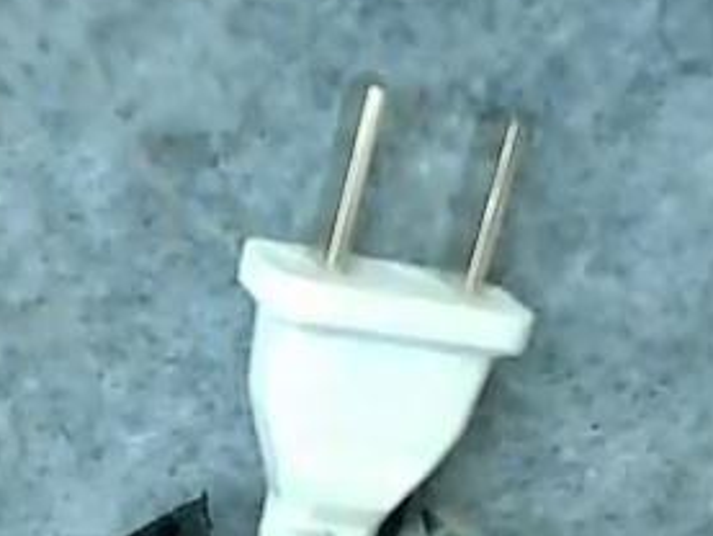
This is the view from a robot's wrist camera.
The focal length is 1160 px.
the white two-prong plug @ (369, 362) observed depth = 4.0 in.
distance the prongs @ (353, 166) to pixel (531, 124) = 0.6 in.
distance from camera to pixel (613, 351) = 4.4 in.
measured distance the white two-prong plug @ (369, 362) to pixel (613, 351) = 1.0 in.
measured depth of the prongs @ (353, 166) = 4.0 in.
